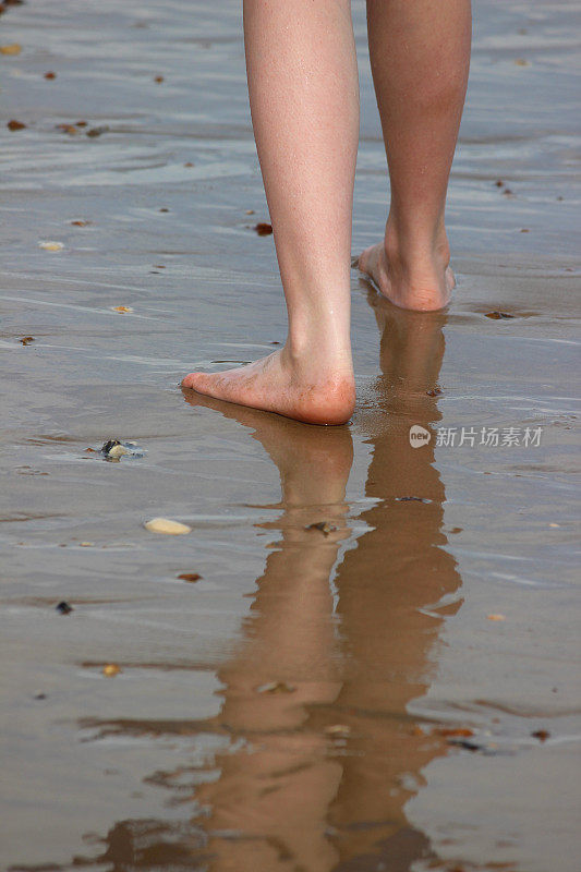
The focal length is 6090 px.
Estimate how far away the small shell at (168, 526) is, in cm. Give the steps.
Edge pixels: (145, 523), (190, 531)
Actual size: about 4.3 cm
Apparent size = sqrt((190 - 145)^2 + (531 - 523)^2) = 46 px
Distance = focal length * actual size / apparent size = 6090 * 4.3 / 46 = 569.3 cm
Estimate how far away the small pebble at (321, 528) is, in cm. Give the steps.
Edge pixels: (308, 524), (334, 532)
Actual size: about 2.6 cm
Apparent size = sqrt((334 - 308)^2 + (532 - 524)^2) = 27 px
Distance = focal length * actual size / apparent size = 6090 * 2.6 / 27 = 586.4 cm
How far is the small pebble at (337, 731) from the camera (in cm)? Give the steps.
Edge pixels: (325, 730), (350, 732)
Actual size: about 2.2 cm
Apparent size = sqrt((350 - 325)^2 + (732 - 730)^2) = 25 px
Distance = focal length * actual size / apparent size = 6090 * 2.2 / 25 = 535.9 cm
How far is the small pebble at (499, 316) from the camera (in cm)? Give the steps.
Edge pixels: (484, 315), (514, 315)
Actual size: about 3.0 cm
Apparent size = 514 - 484 = 30 px
Distance = focal length * actual size / apparent size = 6090 * 3.0 / 30 = 609.0 cm
